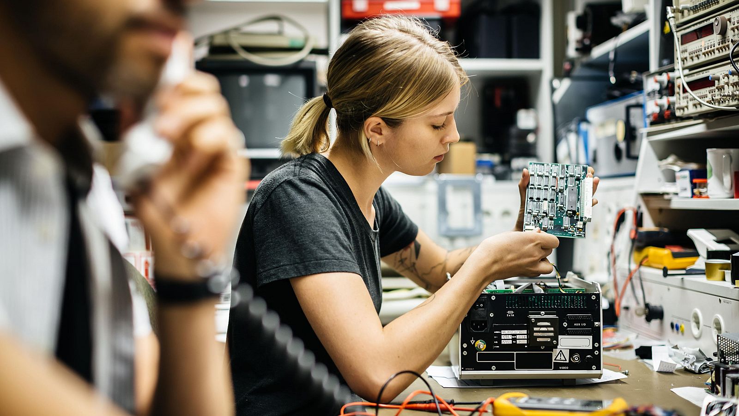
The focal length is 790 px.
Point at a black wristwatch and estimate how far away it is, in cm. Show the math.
Position in the image: (190, 288)
Edge pixels: (157, 292), (230, 284)
Size in the image = √((230 - 157)² + (292 - 284)²) = 73 px
Physical size ≈ 6.7 cm
Distance = focal length × physical size / size in the image = 790 × 6.7 / 73 = 72.5 cm
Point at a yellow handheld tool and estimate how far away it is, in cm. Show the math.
Position in the image: (667, 257)
Edge pixels: (634, 255), (697, 258)
Size in the image = √((697 - 634)² + (258 - 255)²) = 63 px
Physical size ≈ 12.0 cm
Distance = focal length × physical size / size in the image = 790 × 12.0 / 63 = 150.5 cm
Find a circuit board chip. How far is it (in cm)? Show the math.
Position in the image: (559, 199)
Edge pixels: (554, 163), (564, 236)
Size in the image = √((564 - 554)² + (236 - 163)²) = 74 px
Physical size ≈ 12.4 cm
Distance = focal length × physical size / size in the image = 790 × 12.4 / 74 = 132.4 cm
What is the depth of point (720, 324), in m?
1.328
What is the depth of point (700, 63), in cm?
139.2
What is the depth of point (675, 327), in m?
1.456
